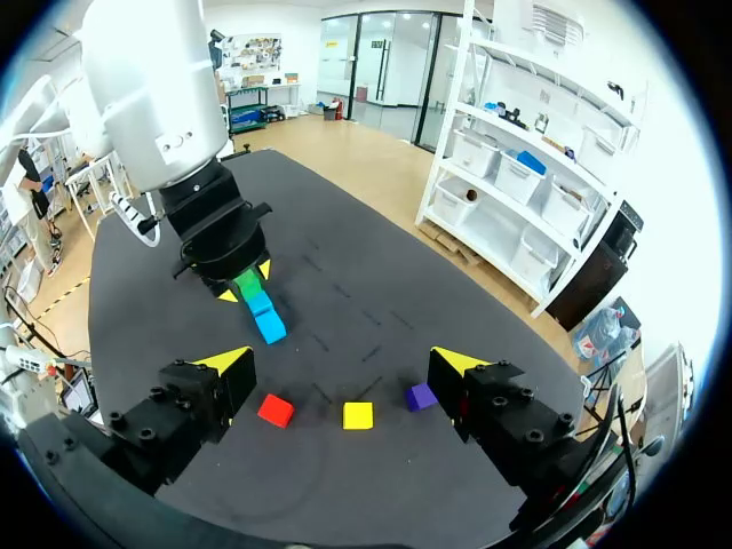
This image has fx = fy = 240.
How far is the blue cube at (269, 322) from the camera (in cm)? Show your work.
Actual span ~ 4.1 cm
Endpoints: (264, 312), (278, 340)
Span in the image = sqrt((278 - 264)**2 + (340 - 312)**2) = 31 px
Depth = focal length * actual span / span in the image = 240 * 4.1 / 31 = 31.7 cm
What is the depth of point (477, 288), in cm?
41.4
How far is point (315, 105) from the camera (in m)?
3.450
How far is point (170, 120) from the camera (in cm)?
10.5
